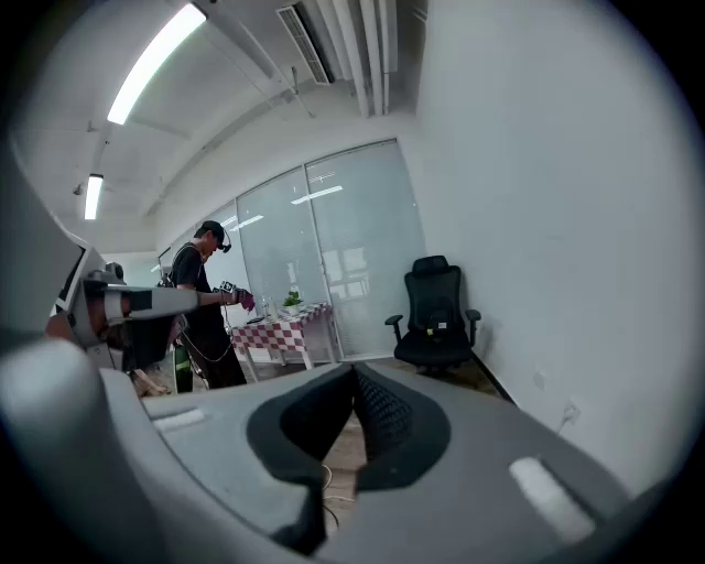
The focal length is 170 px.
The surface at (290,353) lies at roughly 2.00 m from the camera.
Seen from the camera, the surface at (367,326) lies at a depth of 1.80 m.
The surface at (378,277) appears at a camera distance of 1.72 m.
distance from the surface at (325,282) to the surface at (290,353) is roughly 1.08 m
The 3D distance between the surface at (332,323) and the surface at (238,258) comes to 1.57 m.
